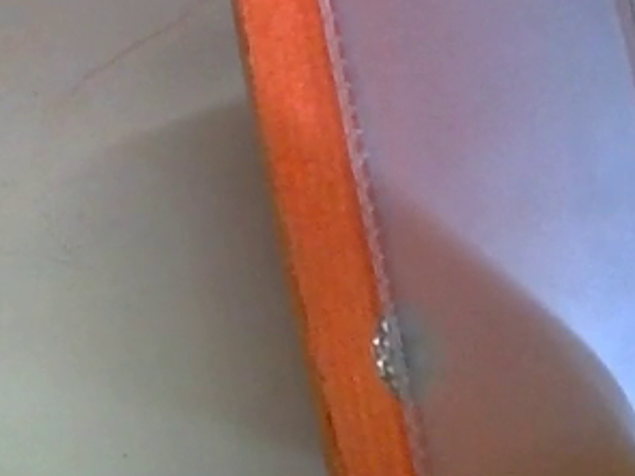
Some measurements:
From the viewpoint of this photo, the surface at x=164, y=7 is 111 mm away.
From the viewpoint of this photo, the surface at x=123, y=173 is 108 mm away.
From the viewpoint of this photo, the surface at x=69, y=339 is 105 mm away.
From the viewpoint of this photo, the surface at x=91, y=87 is 107 mm away.
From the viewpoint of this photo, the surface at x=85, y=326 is 106 mm away.
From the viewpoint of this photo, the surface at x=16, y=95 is 105 mm away.
